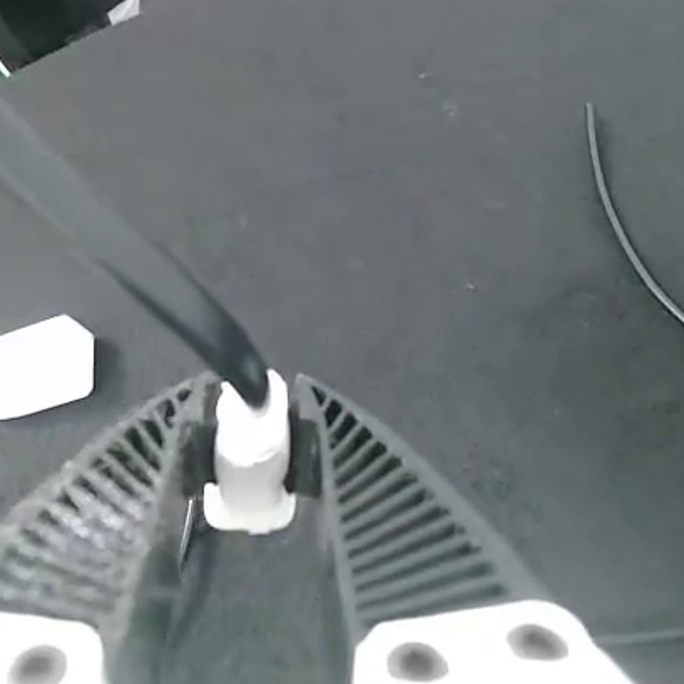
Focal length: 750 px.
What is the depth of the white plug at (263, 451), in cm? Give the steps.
Real span: about 1.2 cm
Edges: (214, 451), (290, 451)
Apparent span = 290 - 214 = 76 px
Distance = focal length * real span / apparent span = 750 * 1.2 / 76 = 11.8 cm
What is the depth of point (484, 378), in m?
0.256
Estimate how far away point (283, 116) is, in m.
0.340
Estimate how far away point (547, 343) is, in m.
0.256
